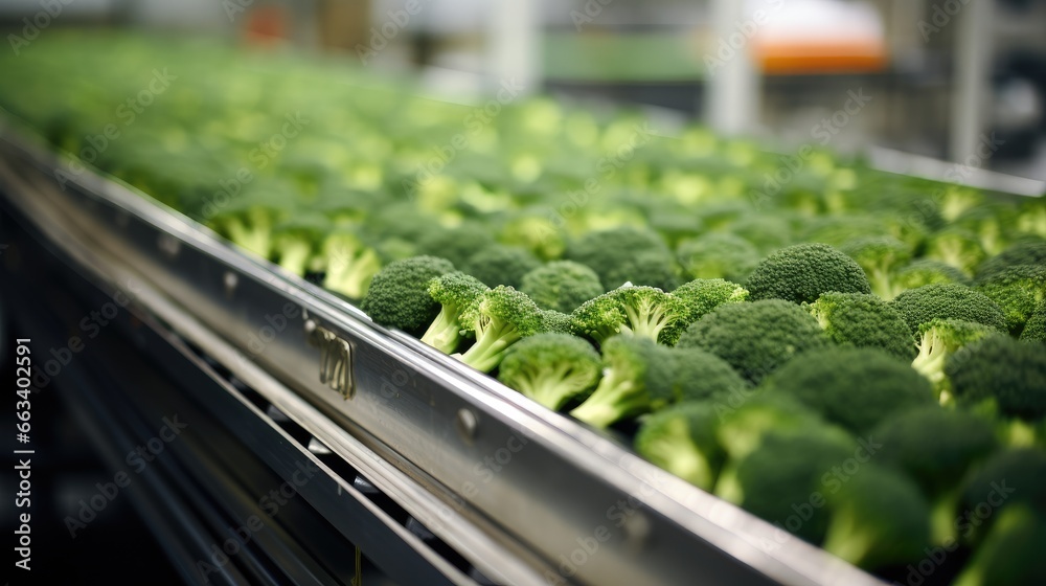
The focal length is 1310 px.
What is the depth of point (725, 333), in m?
0.83
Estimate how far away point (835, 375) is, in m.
0.75
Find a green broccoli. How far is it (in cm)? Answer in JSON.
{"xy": [850, 386], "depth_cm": 74.6}
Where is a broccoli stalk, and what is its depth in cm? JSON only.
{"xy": [550, 368], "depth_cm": 84.0}
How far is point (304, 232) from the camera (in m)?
1.22
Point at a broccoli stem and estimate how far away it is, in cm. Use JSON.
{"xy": [611, 401], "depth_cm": 80.6}
